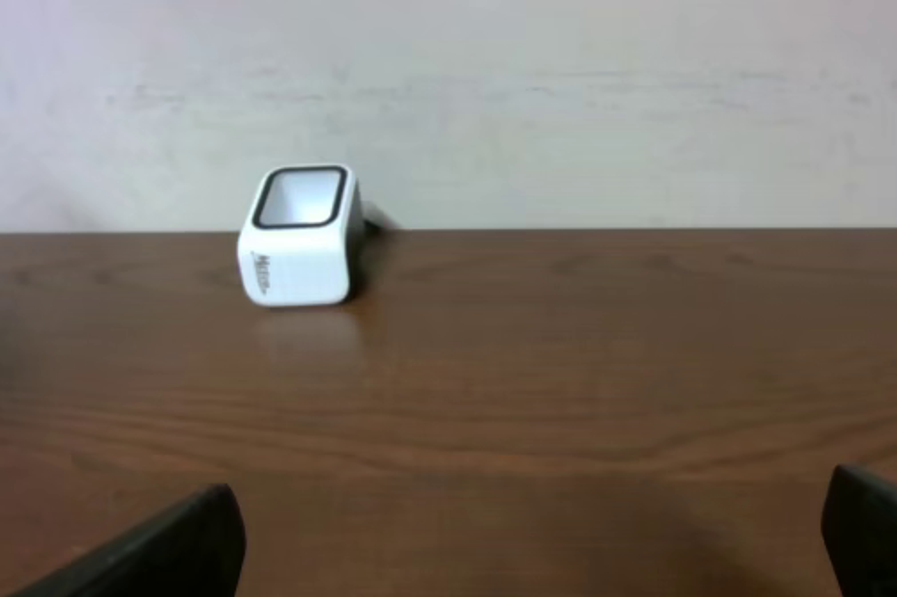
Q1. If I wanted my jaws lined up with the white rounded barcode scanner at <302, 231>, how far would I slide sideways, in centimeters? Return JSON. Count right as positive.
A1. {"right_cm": -17.2}

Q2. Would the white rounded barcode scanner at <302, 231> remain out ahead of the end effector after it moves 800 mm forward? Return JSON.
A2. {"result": false}

